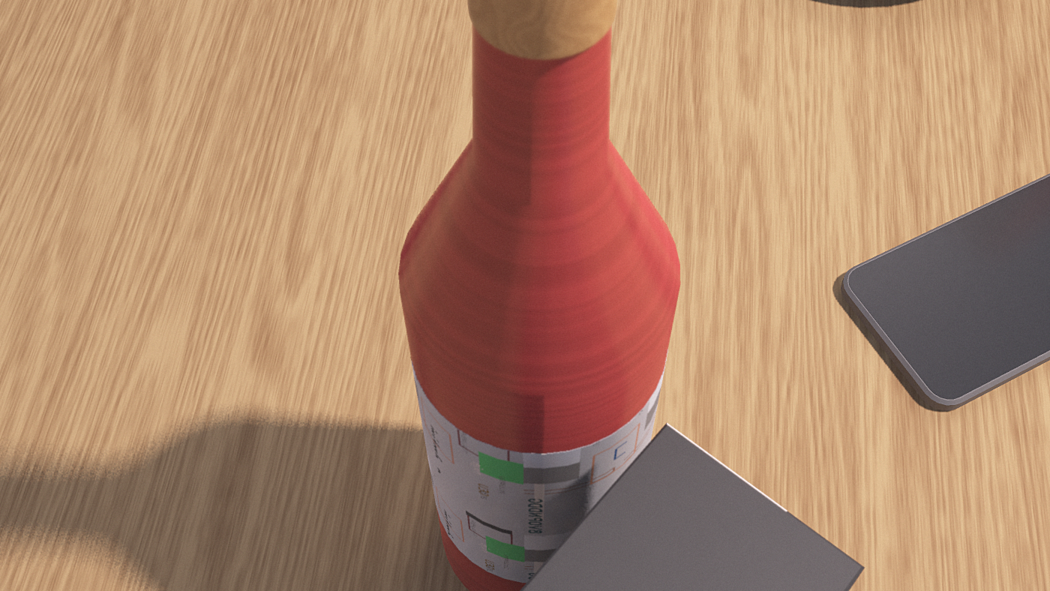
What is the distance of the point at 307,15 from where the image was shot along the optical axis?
2.087ft

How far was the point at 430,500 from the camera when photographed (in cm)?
49.5

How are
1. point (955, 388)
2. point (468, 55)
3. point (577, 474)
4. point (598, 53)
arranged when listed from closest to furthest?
point (598, 53)
point (577, 474)
point (955, 388)
point (468, 55)

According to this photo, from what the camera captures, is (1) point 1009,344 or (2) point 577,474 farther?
(1) point 1009,344

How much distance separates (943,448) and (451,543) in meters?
0.209

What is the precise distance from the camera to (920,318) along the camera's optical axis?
52.9 centimetres

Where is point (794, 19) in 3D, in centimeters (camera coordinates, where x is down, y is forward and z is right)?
(-14.2, 63.3, 13.9)

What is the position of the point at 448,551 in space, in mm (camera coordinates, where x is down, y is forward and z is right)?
(97, 466, -29)

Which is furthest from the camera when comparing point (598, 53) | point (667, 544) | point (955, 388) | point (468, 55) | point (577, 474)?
point (468, 55)

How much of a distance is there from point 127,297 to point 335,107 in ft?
0.451

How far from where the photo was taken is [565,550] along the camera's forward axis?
313 millimetres

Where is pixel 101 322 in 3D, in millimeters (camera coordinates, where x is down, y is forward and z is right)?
(12, 539, -186)

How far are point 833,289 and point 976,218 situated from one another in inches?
2.95

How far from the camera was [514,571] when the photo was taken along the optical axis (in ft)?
1.404

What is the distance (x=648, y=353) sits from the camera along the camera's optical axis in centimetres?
31.9

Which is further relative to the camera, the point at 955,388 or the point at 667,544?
the point at 955,388

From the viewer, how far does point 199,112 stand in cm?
60.2

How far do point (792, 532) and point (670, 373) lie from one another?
21.2 cm

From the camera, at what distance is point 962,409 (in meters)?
0.515

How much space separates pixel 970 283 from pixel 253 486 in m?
0.319

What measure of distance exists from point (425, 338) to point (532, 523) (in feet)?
0.315

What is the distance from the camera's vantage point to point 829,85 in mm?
609
